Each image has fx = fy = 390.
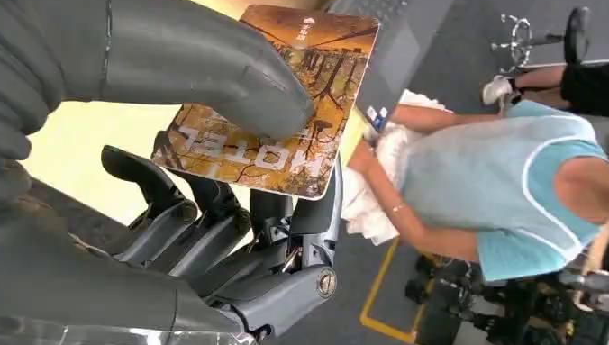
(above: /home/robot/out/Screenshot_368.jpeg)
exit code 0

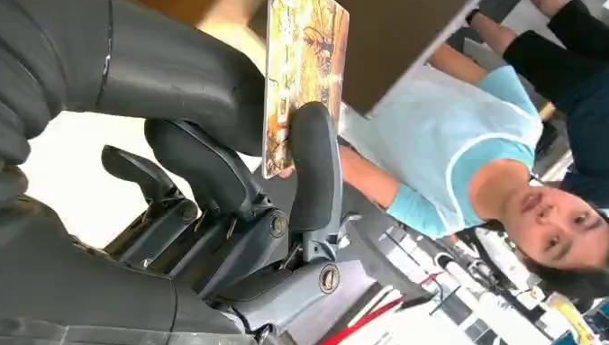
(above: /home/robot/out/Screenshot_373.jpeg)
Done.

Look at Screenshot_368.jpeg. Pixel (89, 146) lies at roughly 0.422 m from the camera.
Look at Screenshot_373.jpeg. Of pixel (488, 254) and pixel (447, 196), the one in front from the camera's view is pixel (447, 196).
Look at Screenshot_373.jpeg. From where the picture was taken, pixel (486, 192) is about 0.821 m away.
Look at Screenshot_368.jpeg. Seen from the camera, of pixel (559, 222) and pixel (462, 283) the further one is pixel (462, 283).
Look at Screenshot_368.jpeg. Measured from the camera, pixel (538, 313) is 1.872 m away.
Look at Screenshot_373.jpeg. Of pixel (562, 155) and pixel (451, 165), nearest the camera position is pixel (451, 165).
